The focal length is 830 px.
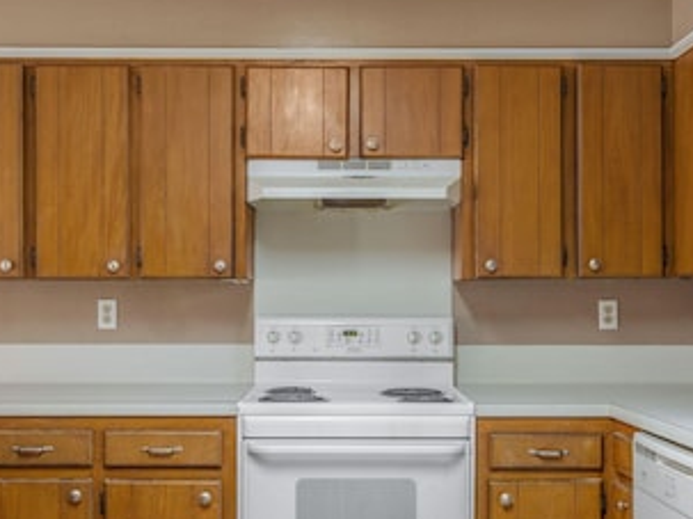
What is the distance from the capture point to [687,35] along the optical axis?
3036 mm

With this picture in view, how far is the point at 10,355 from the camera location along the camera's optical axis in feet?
10.6

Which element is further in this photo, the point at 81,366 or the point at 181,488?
the point at 81,366

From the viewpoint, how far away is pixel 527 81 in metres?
3.01

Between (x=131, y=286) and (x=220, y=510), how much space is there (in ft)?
3.38

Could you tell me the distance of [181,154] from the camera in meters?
2.97

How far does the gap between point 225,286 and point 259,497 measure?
0.94 metres

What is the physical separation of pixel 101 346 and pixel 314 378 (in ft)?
2.80

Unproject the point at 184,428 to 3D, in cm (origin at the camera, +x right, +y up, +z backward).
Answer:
(-53, -55, -265)

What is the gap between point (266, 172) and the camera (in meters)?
2.98

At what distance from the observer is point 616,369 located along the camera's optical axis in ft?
10.7

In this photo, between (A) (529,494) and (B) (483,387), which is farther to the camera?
(B) (483,387)

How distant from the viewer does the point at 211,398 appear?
2.72m

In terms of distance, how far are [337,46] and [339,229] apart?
69 centimetres

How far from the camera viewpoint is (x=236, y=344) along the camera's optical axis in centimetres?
324

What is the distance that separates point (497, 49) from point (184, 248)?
137 cm

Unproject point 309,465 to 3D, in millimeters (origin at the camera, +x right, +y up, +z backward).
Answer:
(-117, -661, -2618)

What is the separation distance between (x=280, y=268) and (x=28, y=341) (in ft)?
3.36

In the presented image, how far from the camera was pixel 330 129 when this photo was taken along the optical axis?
3.00 m

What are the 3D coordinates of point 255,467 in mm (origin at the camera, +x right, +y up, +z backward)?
(-294, -669, -2621)
